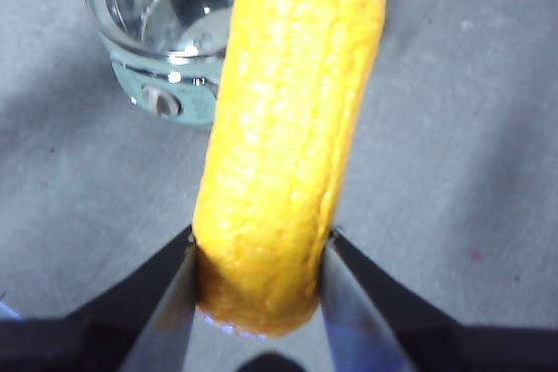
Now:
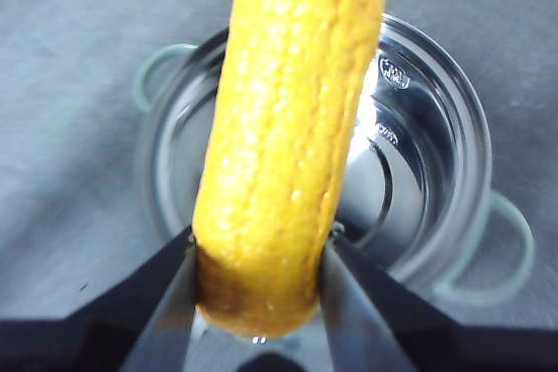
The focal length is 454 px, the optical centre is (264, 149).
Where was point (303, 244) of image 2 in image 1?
moved
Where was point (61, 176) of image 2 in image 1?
[13, 81]
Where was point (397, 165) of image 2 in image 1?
hidden
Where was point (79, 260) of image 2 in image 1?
[41, 135]
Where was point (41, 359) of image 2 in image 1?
on the gripper
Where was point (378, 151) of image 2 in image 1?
hidden
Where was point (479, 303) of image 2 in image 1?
hidden
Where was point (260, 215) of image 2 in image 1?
moved
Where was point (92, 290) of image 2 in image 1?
[57, 153]
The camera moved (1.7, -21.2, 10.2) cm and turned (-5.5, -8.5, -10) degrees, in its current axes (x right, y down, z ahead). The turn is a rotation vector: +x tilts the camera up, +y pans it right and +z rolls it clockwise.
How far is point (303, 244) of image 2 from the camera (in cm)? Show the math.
In image 1: it moved, so can't triangulate
Estimated depth ≈ 11.2 cm
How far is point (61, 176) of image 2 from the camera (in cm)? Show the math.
In image 1: (13, 81)
Lens distortion: small
With the camera's turn undone = (13, 81) rotated by (5.5, 8.5, 10) degrees = (108, 6)
Parallax in y = 6 − 176 = -170 px
Pixels from centre = 6 − 149 = -143 px
Depth = (focal length × move down − pixels from centre × move ahead) ÷ parallax = (454 × (-21.2) − (-143) × 10.2) ÷ (-170) = (-9624.8 − (-1458.6)) ÷ (-170) = -8166.2 ÷ (-170) = 48.0 cm
